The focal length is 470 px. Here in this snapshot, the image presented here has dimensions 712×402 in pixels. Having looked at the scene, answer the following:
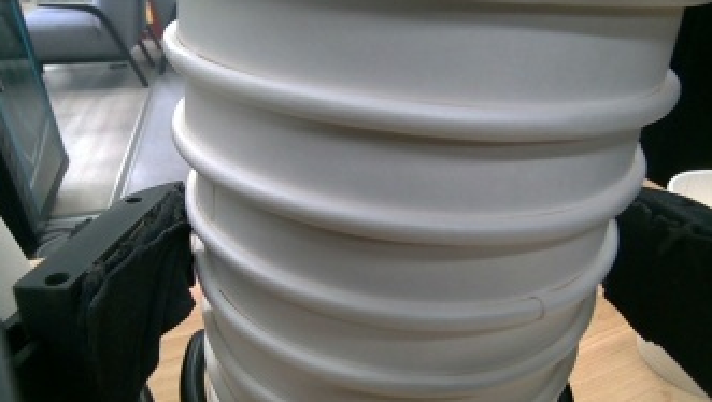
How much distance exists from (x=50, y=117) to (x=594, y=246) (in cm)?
199.0

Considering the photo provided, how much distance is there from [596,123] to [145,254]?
6.7 cm

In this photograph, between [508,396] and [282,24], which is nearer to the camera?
[282,24]

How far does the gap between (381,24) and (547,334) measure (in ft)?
0.16

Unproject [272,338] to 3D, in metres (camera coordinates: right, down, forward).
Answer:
(-0.012, 0.019, 0.066)

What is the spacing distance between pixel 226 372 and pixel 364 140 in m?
0.05

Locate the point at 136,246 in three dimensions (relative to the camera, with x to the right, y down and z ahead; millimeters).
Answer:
(-35, 7, 75)

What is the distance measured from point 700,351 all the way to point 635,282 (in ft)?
0.05

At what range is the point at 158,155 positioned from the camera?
206.5cm

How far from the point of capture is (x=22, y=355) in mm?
60

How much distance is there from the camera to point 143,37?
10.680 feet

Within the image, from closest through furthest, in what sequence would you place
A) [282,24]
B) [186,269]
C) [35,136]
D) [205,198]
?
[282,24] → [205,198] → [186,269] → [35,136]

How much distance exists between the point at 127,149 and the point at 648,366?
2.22 meters

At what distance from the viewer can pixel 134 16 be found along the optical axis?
117.47 inches

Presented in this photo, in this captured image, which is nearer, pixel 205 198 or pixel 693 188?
pixel 205 198

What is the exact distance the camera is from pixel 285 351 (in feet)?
0.21

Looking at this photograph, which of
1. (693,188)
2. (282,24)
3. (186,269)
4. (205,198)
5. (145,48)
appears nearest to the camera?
(282,24)

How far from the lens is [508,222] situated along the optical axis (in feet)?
0.17

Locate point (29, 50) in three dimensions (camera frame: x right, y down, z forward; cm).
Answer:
(-110.7, -51.1, 155.0)

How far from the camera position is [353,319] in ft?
0.19

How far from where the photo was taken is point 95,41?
2.74m

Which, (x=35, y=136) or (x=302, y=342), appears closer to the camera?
(x=302, y=342)

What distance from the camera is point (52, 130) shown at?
167.7 cm
